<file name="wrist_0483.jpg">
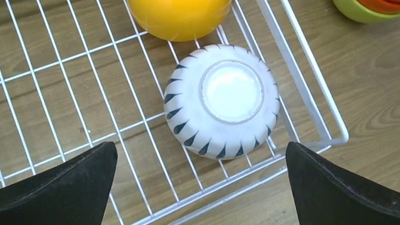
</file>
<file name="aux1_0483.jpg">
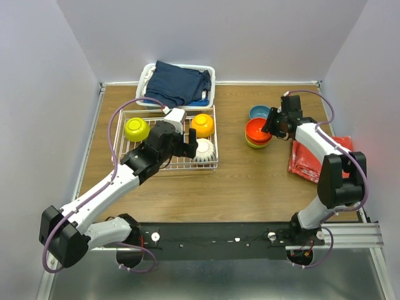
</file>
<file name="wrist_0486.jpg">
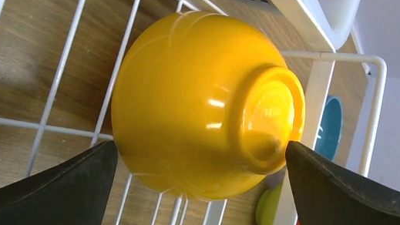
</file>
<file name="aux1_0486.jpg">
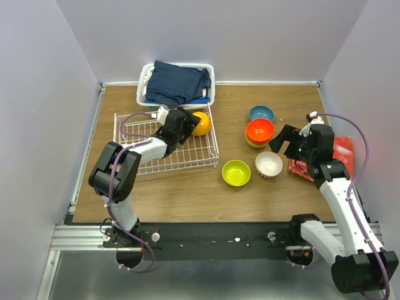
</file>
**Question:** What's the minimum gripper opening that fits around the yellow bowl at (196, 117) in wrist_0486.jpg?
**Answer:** roughly 4 inches

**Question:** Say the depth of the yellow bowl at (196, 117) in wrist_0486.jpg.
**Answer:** roughly 5 inches

